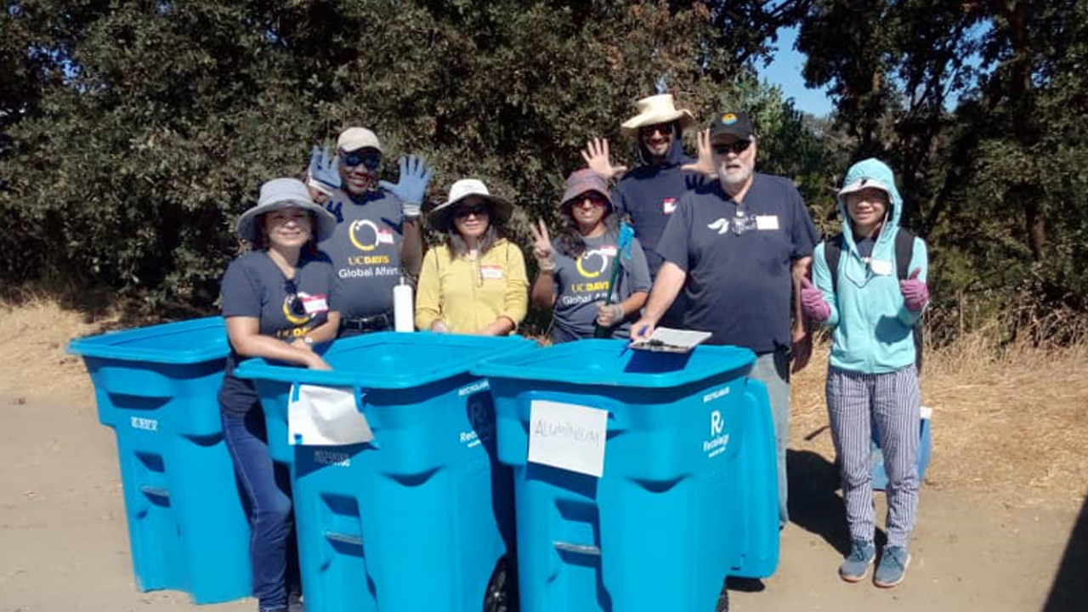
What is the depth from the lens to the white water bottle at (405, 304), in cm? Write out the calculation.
Edges: (402, 275), (404, 332)
Real span across the line of sight ≈ 25.8 cm
Span in pixels = √((404 - 402)² + (332 - 275)²) = 57 px
Focal length ≈ 960 px
Distance from the camera = focal length · real span / span in pixels = 960 · 25.8 / 57 = 434.5 cm
